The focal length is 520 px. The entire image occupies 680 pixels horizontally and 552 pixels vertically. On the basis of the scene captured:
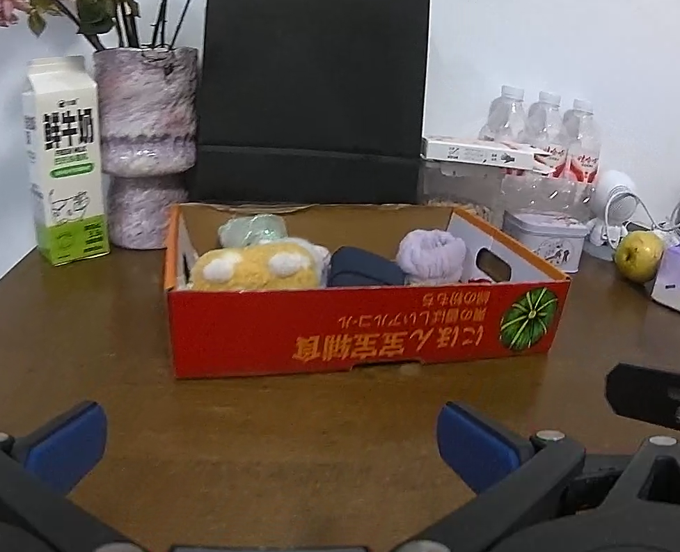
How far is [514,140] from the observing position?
673 millimetres

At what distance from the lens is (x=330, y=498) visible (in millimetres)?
268

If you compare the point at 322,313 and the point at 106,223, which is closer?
the point at 322,313

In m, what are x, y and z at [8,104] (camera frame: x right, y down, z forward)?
(-0.459, -0.247, 0.595)

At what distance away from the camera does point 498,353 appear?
1.385 feet

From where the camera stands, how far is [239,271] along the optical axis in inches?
15.29

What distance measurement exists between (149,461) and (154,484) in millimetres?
20

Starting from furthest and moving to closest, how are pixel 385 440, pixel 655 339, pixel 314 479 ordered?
pixel 655 339 → pixel 385 440 → pixel 314 479

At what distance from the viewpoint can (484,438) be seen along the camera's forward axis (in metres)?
0.116

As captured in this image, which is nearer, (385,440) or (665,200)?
(385,440)

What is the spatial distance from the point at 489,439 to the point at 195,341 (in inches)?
10.43

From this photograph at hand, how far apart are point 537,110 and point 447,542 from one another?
0.730m

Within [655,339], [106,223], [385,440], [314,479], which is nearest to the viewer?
[314,479]

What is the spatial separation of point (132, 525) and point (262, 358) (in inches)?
6.24

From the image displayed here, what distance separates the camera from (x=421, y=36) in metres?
0.530

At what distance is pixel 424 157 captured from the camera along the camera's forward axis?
579 millimetres

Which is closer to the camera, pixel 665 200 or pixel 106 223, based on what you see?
pixel 106 223

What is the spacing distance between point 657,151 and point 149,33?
0.805 metres

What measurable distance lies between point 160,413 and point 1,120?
557mm

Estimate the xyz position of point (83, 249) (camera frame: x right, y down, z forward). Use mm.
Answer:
(-290, -31, 540)

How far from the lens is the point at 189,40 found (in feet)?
2.004

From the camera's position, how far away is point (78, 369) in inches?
13.84

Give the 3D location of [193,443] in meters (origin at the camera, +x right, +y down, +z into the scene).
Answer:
(-0.087, 0.103, 0.297)
